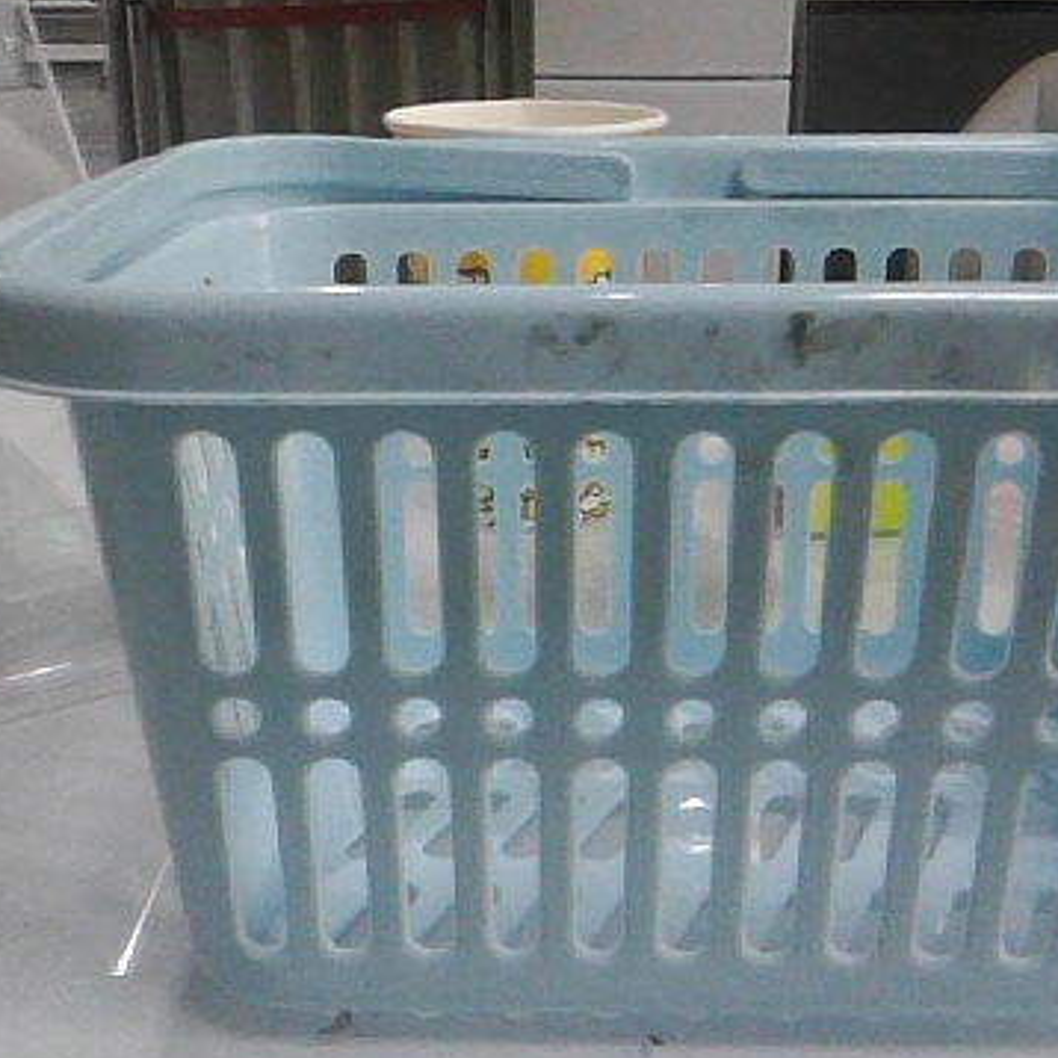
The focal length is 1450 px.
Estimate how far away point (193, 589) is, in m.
0.29
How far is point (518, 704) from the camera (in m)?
0.30
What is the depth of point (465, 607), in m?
0.29
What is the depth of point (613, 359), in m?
0.25
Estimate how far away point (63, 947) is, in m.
0.38
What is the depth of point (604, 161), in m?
0.45
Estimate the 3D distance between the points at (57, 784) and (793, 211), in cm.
29.0
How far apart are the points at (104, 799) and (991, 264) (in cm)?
31.9
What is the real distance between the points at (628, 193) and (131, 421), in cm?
22.2
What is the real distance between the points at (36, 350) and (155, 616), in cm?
6.4
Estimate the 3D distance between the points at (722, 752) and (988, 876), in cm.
6.8
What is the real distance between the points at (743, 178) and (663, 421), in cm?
20.7
